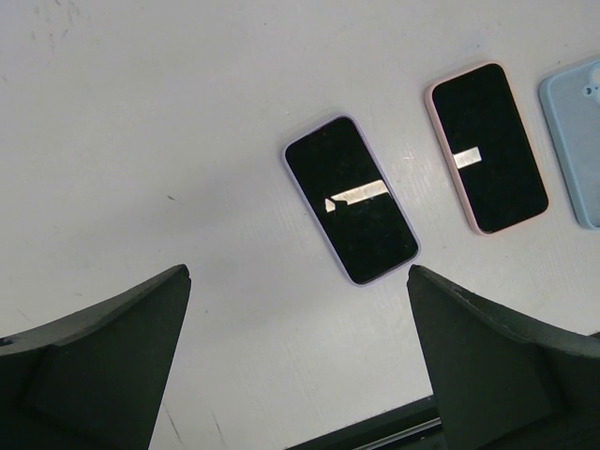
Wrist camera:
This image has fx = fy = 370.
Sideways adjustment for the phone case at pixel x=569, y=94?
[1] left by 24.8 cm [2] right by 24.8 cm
[2]
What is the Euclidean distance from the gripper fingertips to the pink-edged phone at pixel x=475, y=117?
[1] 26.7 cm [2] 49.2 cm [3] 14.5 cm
[1]
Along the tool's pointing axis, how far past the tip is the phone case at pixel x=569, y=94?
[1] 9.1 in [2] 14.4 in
[1]
